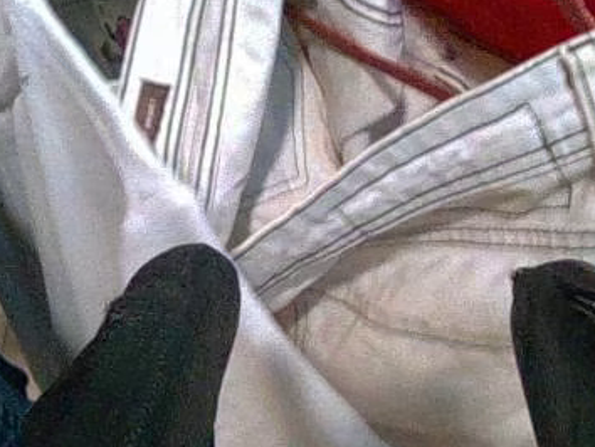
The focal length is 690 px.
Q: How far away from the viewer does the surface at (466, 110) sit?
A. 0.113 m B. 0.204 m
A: B
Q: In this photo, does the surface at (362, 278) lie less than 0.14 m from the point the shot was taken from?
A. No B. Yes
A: A
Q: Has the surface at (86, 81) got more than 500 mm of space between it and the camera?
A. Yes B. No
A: B
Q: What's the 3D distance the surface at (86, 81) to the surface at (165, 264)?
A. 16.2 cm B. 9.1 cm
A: A
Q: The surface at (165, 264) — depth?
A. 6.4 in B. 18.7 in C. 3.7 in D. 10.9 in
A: C
